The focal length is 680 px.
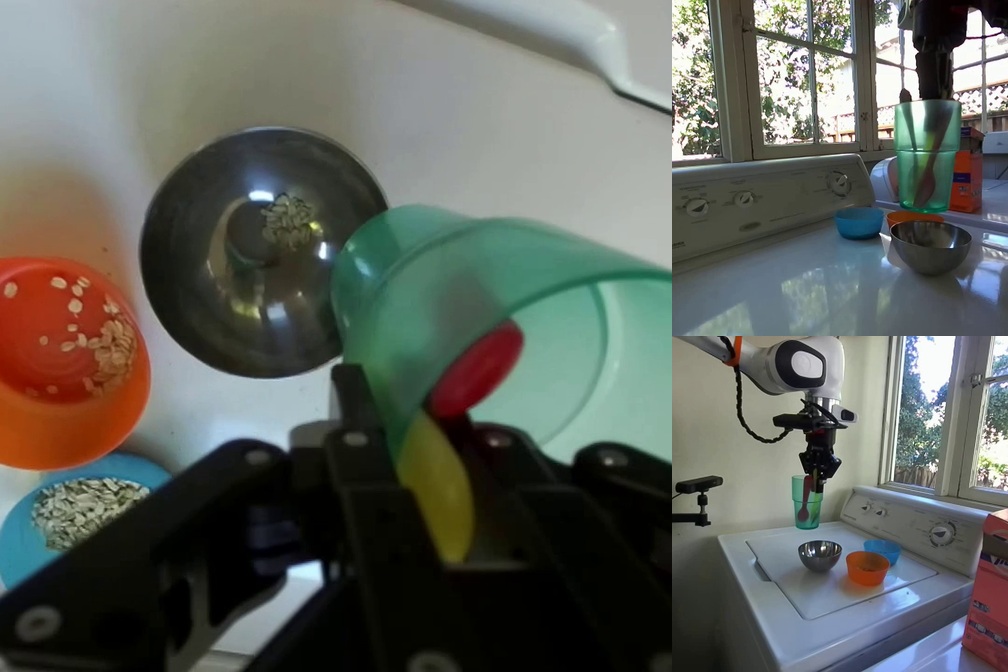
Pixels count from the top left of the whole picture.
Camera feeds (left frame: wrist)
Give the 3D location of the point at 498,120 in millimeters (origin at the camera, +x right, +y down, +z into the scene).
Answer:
(86, -116, 381)

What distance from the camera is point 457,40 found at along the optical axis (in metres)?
0.361

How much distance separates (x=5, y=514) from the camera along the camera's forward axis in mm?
416

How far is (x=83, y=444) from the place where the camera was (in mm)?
364

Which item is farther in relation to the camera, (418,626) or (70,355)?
(70,355)

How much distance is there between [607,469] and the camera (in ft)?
0.402

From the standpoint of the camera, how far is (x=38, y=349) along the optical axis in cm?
37.3

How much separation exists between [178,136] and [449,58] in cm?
14.6

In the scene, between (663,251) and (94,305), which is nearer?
(94,305)

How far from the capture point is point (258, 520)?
0.115 m

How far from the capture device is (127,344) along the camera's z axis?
1.234ft

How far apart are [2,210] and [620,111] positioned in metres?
0.337

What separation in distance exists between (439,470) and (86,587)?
75mm

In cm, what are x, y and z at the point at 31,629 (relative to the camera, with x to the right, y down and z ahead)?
(-3.6, 3.5, 7.8)

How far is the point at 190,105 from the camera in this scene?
344 mm

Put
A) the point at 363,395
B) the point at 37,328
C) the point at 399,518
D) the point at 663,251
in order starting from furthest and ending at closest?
the point at 663,251, the point at 37,328, the point at 363,395, the point at 399,518

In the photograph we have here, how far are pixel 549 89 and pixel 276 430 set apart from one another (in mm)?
245
